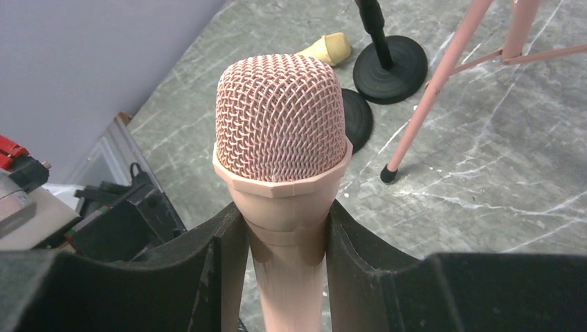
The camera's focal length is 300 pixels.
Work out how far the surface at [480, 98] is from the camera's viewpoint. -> It's 397 mm away.
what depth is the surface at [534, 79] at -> About 376 mm from the camera.
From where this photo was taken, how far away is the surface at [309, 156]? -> It's 96 mm away.
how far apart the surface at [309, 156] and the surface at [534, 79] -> 420 mm
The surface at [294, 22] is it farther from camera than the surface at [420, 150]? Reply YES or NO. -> YES
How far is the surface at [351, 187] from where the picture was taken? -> About 443 mm from the camera.
